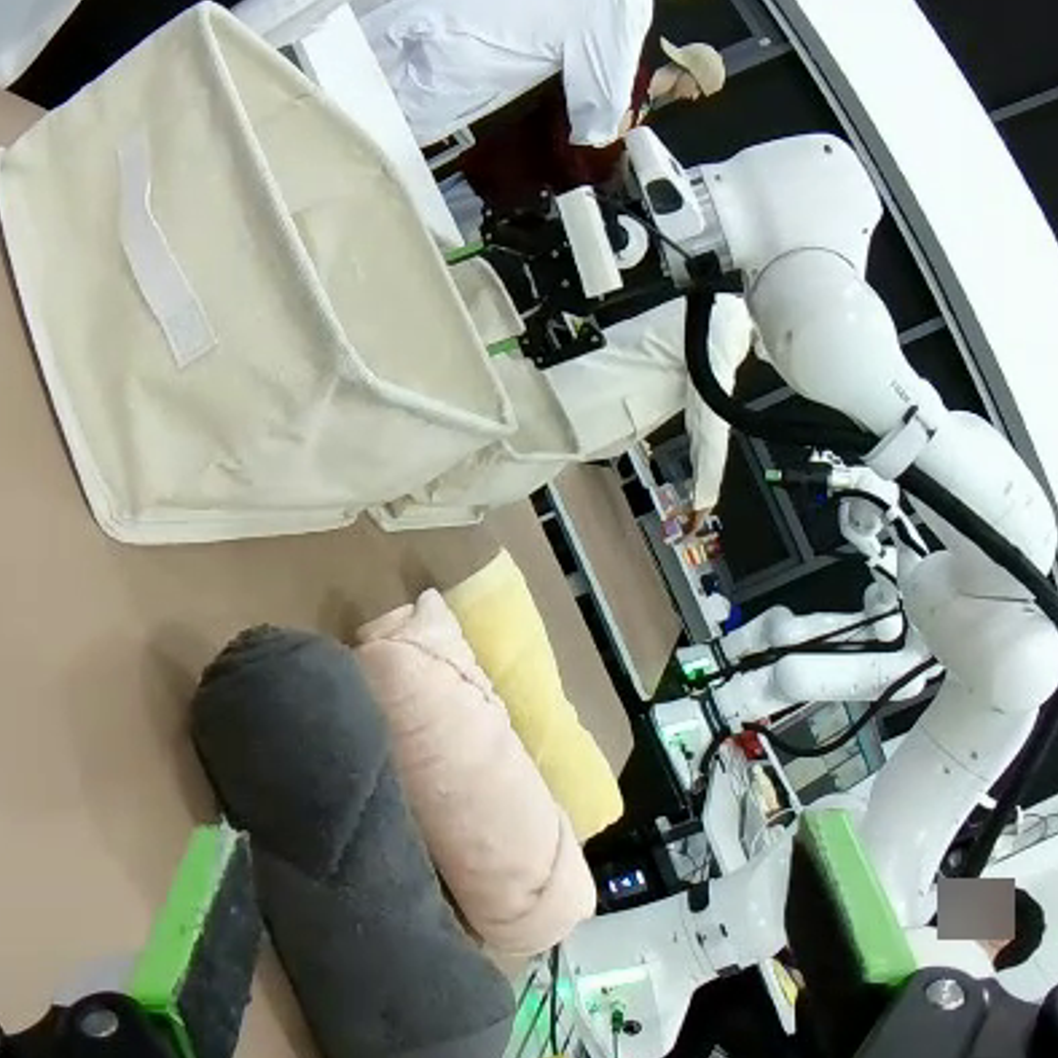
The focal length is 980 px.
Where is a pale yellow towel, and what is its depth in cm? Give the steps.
Pixel: (495, 610)
Opposite edges: (476, 573), (607, 823)
Size in pixels = √((607 - 476)² + (823 - 573)²) = 282 px
True size ≈ 20.5 cm
Distance = focal length × true size / size in pixels = 980 × 20.5 / 282 = 71.2 cm
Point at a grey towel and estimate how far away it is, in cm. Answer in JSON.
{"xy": [406, 1008], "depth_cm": 35.5}
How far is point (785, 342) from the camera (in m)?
0.693
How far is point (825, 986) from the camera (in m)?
0.113
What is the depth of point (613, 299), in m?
0.710
